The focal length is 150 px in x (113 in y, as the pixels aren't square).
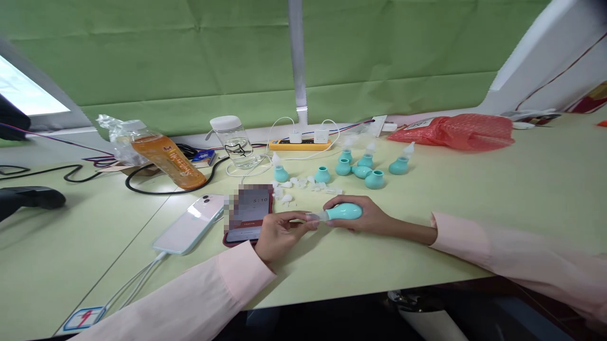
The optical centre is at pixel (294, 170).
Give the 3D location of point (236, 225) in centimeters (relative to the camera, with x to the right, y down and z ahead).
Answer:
(-10.5, 13.1, 27.2)

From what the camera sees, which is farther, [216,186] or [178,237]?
[216,186]

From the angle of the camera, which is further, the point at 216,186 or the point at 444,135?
the point at 444,135

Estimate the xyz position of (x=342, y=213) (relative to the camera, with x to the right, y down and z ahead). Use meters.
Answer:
(0.071, 0.085, 0.227)

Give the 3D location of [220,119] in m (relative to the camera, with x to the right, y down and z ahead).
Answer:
(-0.172, -0.159, 0.349)

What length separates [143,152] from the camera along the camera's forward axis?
28.8 cm

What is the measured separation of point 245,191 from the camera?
34.1 centimetres

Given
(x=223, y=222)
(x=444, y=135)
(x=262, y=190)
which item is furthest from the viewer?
(x=444, y=135)

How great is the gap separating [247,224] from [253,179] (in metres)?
0.158

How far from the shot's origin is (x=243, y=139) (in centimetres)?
42.2

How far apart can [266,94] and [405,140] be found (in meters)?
0.513

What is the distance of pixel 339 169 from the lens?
14.96 inches

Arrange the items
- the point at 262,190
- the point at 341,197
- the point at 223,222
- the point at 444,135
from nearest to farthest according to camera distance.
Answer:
the point at 341,197, the point at 223,222, the point at 262,190, the point at 444,135

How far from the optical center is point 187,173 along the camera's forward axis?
1.180ft

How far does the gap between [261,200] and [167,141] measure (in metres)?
0.252

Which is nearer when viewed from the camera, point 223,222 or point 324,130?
point 223,222

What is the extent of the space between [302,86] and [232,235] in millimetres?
636

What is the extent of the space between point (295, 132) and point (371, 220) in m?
0.393

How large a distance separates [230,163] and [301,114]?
0.353 metres

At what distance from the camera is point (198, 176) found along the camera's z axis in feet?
1.274

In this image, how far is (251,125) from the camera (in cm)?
55.9

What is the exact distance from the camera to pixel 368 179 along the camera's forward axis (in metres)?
0.330

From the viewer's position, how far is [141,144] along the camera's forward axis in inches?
11.09
